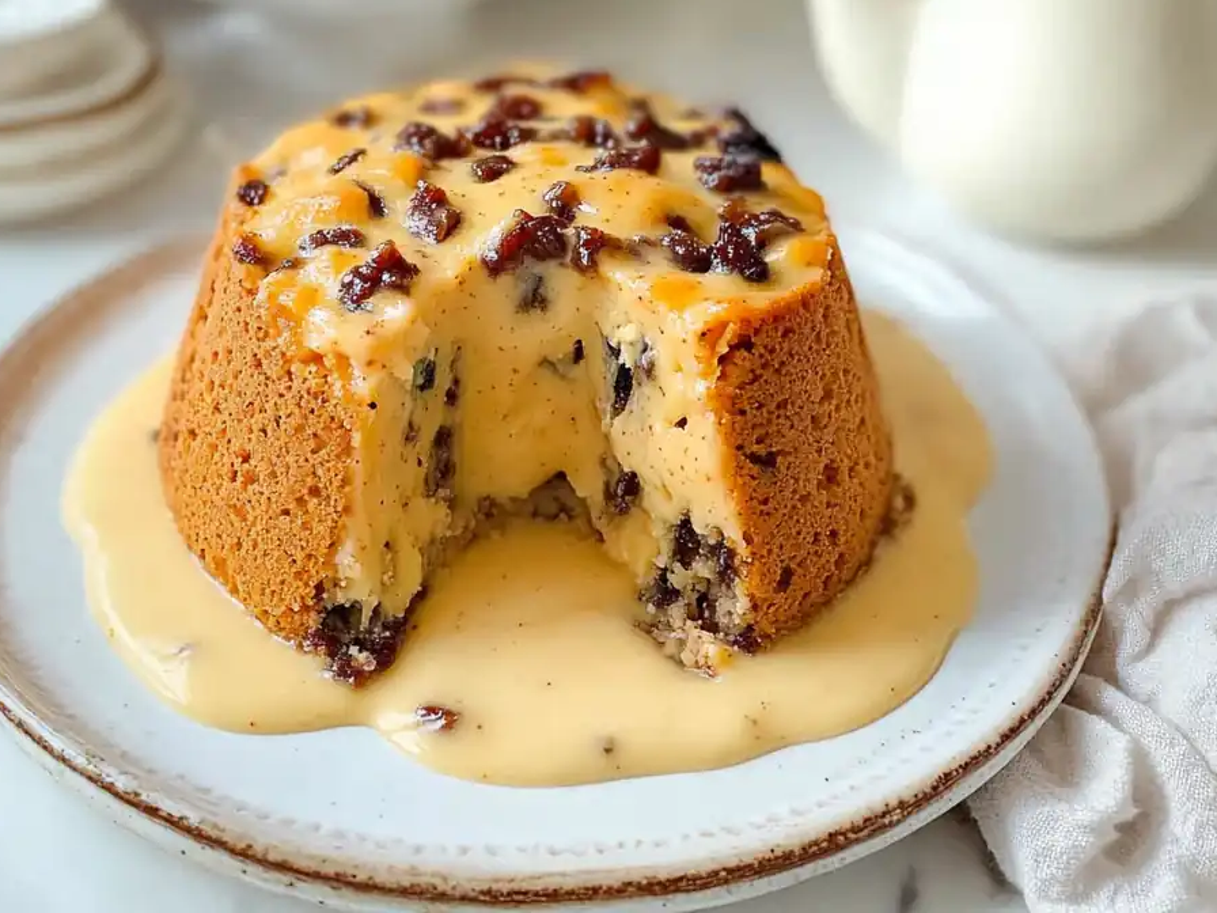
| the pool of custard on plate at <545, 620> camera range | 0.513 m |
| camera proximity the surface at <1170, 69> vs the surface at <382, 415> | The surface at <382, 415> |
| measured distance the surface at <382, 415> to the pool of custard on plate at <545, 620> | 0.056 m |
| distance camera to the surface at <709, 348> | 0.496 m |
| the surface at <614, 322> range from camera | 0.516 m |
| Distance (the surface at <709, 348>, the surface at <614, 322>) | 0.028 m |
